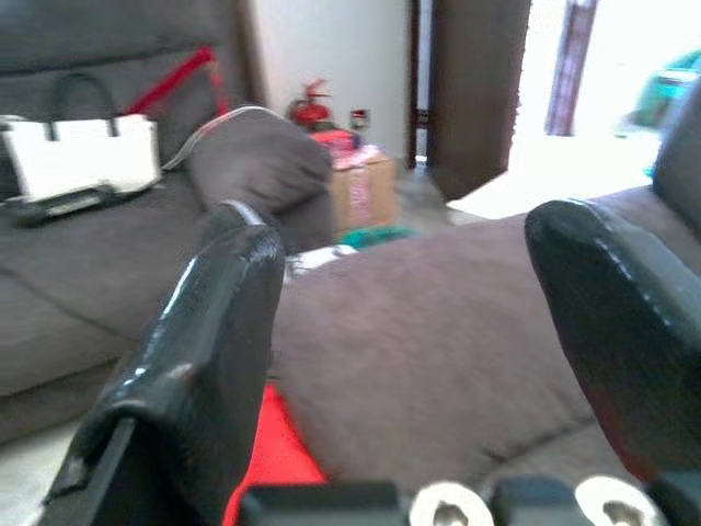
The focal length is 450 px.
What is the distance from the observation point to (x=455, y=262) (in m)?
0.505

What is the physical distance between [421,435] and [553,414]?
15.2 centimetres

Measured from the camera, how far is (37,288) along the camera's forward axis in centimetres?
83.0

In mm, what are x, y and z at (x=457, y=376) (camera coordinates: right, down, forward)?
(104, 115, 424)

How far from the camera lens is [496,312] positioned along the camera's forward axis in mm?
463

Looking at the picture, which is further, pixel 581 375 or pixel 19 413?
pixel 19 413

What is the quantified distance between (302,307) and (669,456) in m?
0.420

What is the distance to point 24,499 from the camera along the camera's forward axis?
0.904 metres

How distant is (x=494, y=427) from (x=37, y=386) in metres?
0.904

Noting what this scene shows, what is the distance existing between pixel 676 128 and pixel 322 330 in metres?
0.591

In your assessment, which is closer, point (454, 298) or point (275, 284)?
point (275, 284)

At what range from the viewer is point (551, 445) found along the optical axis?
452 mm

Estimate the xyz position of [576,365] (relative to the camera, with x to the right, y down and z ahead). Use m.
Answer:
(0.043, 0.021, 0.084)

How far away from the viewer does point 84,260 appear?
0.860m

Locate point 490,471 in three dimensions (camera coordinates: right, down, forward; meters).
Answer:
(0.138, 0.210, 0.430)

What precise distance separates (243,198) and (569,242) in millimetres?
833

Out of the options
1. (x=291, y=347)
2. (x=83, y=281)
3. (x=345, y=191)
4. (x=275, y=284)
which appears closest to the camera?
(x=275, y=284)

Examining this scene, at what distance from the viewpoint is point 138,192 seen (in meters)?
1.050

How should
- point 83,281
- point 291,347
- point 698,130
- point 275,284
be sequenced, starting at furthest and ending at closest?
point 83,281 > point 698,130 > point 291,347 > point 275,284

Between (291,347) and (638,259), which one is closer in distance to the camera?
(638,259)

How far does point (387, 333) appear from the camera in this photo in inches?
17.14

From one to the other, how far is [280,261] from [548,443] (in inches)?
18.22

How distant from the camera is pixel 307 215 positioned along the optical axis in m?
0.948
